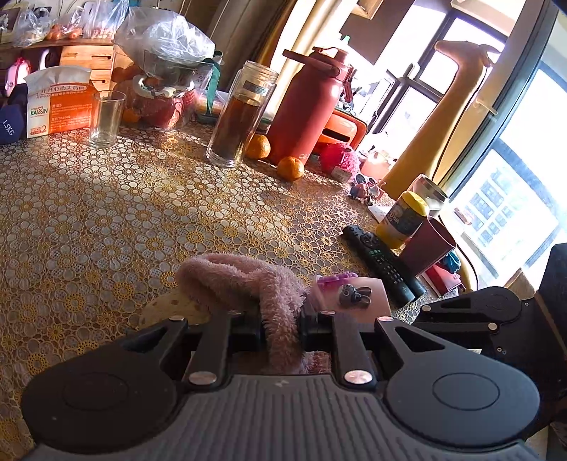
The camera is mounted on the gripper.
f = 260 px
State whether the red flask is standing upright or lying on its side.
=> The red flask is standing upright.
How much farther away does the black remote at <383, 262> sit than the table at <106, 220> in centimetres?
=> ~16.1 cm
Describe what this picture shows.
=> A black gripper is at a fuzzy pink cloth on a patterned tabletop, with a red flask, a glass jar, small orange fruits, a remote control and other household items beyond it, near bright windows.
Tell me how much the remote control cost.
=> Can't tell its price from the photo.
